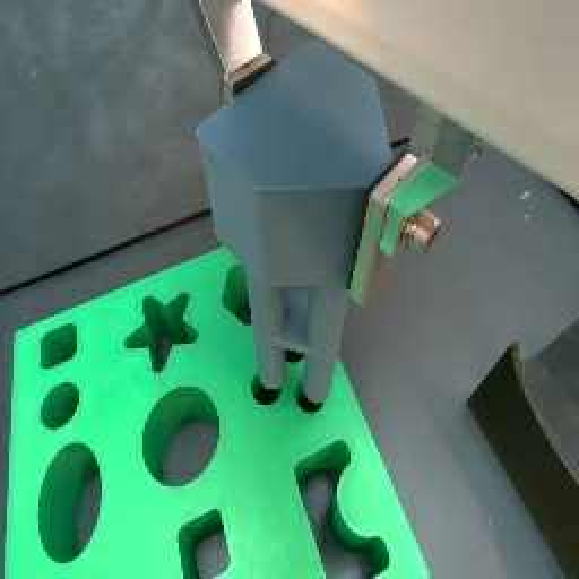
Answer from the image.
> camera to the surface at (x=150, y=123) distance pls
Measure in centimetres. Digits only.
36.3
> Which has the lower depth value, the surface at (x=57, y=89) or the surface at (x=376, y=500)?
surface at (x=376, y=500)
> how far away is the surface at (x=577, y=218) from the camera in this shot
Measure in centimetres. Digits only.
39.2
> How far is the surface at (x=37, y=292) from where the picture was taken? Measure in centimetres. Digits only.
35.2
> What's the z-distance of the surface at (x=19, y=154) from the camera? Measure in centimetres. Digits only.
33.4
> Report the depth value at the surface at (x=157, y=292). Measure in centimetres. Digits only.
29.0
